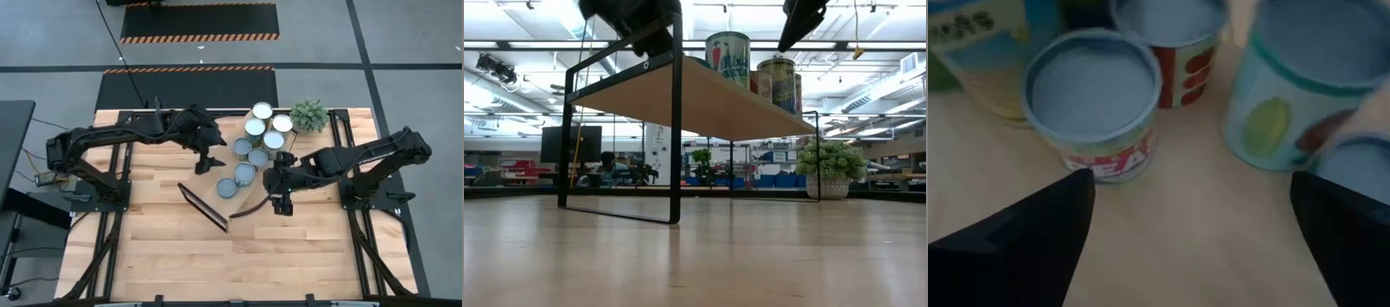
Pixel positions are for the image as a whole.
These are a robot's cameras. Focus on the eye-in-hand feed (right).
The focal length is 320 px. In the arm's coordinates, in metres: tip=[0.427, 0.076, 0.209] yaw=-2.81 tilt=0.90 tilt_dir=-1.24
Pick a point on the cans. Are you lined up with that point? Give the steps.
Cans: at (1089, 100)
Going straight down, the gripper lands at: (1190, 233)
Offset right in the image ≈ -0.044 m
Offset up in the image ≈ 0.043 m
Image right, in the arm's axes = (cos(yaw), sin(yaw)) = (cos(-2.81), sin(-2.81)) = (-0.946, -0.326)
Image up, in the arm's axes = (-sin(yaw), cos(yaw)) = (0.326, -0.946)
Move = offset right × image right + offset up × image up = -0.044 × (-0.946, -0.326) + 0.043 × (0.326, -0.946) = (0.056, -0.026) m
Goal = tip + move = (0.427, 0.076) + (0.056, -0.026) = (0.483, 0.050) m
Length of the move = √(0.056² + (-0.026)²) = 0.062 m
Lined up (within 0.02 m)? 0.062 ≥ 0.02, so no
